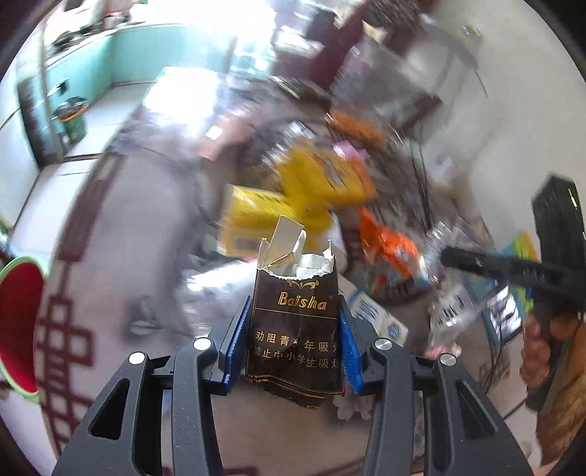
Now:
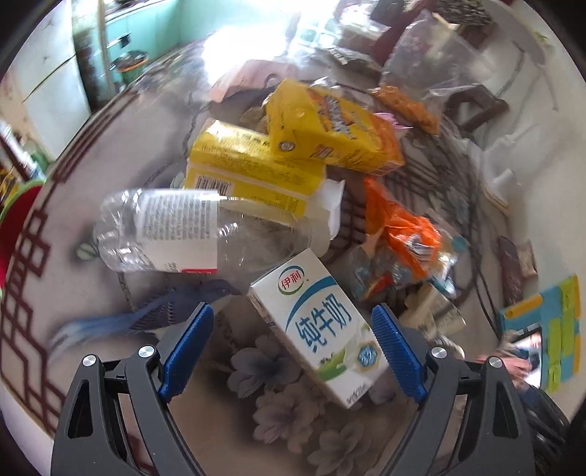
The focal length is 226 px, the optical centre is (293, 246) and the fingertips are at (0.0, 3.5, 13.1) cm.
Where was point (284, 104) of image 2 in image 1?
[300, 172]
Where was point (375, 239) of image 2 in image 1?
[373, 255]
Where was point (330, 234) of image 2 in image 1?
[343, 259]
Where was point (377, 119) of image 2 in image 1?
[353, 163]
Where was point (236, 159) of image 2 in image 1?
[270, 220]
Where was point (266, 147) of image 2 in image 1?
[288, 207]
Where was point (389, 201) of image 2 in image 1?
[377, 225]
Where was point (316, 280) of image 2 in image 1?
[350, 293]
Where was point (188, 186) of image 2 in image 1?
[229, 247]
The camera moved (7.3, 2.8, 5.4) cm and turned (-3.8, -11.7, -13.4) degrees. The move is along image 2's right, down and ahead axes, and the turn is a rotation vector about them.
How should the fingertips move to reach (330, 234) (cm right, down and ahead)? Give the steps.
Same point in image 1: (343, 259)
Lens distortion: small
Corrected for the turn = (343, 259) rotated by (3.8, 11.7, 13.4) degrees = (391, 262)
Shift in x = 391 - 330 = 61 px
Pixels from centre = 391 - 293 = 98 px
Depth = (focal length * move right - pixels from centre * move ahead) / shift = (226 * 7.3 - 98 * 5.4) / 61 = (1649.8 - 529.2) / 61 = 1120.6 / 61 = 18.4 cm
Right of the camera = (x - centre x) * depth / focal length = (330 - 293) * 18.4 / 226 = 3.0 cm
Down from the camera = (y - centre y) * depth / focal length = (234 - 246) * 18.4 / 226 = -1.0 cm
Offset = (right, down, depth) - fingertips = (3.0, -1.0, 18.4) - (0.0, 3.5, 13.1) = (3.0, -4.5, 5.3) cm
Would closing now pinch that exact spot? no
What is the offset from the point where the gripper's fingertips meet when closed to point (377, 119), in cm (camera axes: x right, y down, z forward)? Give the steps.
Same point in image 1: (353, 163)
Lens distortion: too large to triangulate
Depth ≈ 18.9 cm
Right of the camera ≈ 8.4 cm
Down from the camera ≈ -12.8 cm
Offset = (right, down, depth) - fingertips = (8.4, -12.8, 18.9) - (0.0, 3.5, 13.1) = (8.4, -16.3, 5.8) cm
Would closing now pinch that exact spot? no
